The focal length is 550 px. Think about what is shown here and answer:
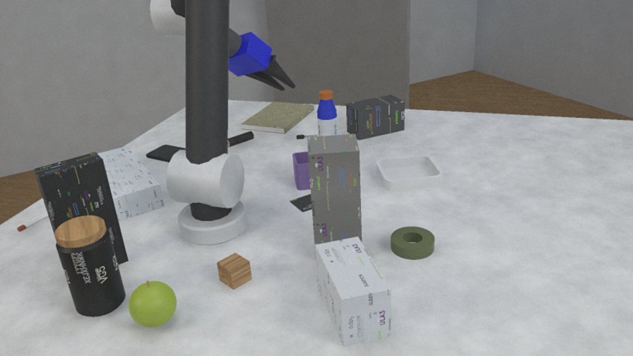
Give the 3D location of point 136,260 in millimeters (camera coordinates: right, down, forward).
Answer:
(-299, 137, 920)

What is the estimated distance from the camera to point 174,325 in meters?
0.768

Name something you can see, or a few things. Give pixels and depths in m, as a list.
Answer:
- bottle (326,114): 1.216 m
- block (234,270): 0.821 m
- book (277,117): 1.461 m

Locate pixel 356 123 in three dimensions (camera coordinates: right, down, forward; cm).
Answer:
(9.5, -12.9, 131.7)

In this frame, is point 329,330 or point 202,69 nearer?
point 329,330

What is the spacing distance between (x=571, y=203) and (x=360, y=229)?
16.50 inches

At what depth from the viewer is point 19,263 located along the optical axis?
931 mm

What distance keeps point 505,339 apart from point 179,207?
0.647 m

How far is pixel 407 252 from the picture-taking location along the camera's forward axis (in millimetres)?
870

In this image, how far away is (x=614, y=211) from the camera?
0.968 meters

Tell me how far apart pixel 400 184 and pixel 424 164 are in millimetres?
128

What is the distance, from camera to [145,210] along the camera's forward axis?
1063 millimetres

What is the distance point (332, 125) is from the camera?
1.230 m

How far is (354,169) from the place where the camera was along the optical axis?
813mm

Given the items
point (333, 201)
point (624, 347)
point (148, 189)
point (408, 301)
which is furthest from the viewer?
point (148, 189)

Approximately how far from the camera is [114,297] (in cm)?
79.4

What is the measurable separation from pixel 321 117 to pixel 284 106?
339 mm

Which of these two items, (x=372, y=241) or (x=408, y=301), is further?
(x=372, y=241)
